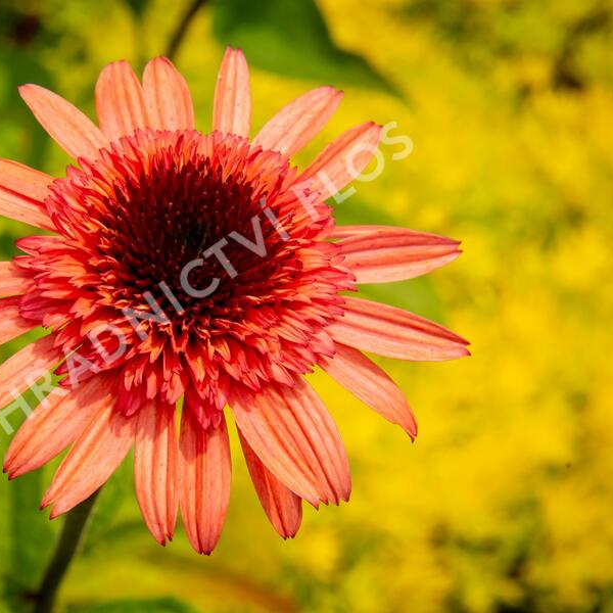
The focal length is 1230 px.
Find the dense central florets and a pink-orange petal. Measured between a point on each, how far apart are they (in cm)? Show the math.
Dense central florets: at (186, 269), depth ≈ 21.3 cm
Pink-orange petal: at (156, 469), depth ≈ 19.3 cm
Difference in the image plane ≈ 3.2 cm
Depth difference = 21.3 − 19.3 = 2.0 cm
Total distance = √(difference in the image plane² + depth difference²) = √(3.2² + 2.0²) = 3.8 cm
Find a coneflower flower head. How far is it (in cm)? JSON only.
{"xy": [182, 298], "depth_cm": 21.1}
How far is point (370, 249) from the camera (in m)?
0.21
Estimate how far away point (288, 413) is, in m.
0.20
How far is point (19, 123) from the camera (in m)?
0.31
